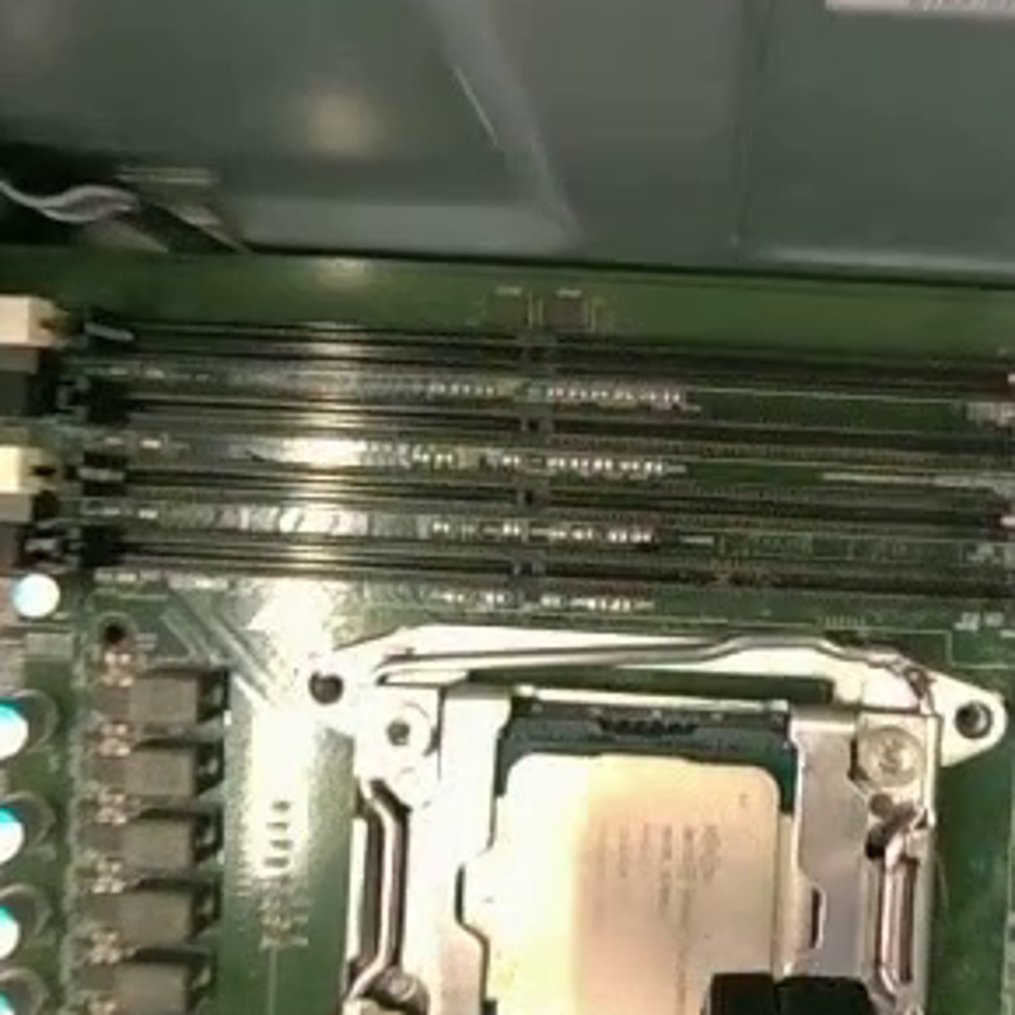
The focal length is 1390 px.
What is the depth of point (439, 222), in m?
0.195
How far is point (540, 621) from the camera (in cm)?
20.3
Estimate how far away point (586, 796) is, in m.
0.196
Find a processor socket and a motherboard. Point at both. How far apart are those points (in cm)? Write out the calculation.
Processor socket: pixel (572, 852), depth ≈ 19.6 cm
Motherboard: pixel (215, 729), depth ≈ 20.4 cm
Difference in the image plane ≈ 5.6 cm
Depth difference = 20.4 − 19.6 = 0.8 cm
Straight-line distance = √(difference in the image plane² + depth difference²) = √(5.6² + 0.8²) = 5.7 cm
